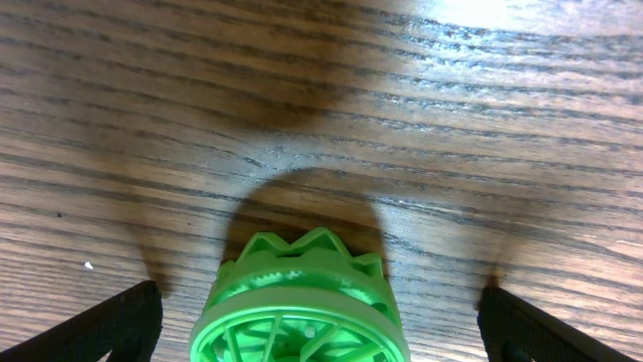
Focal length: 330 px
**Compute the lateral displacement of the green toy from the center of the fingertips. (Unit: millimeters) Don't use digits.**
Left by three millimetres

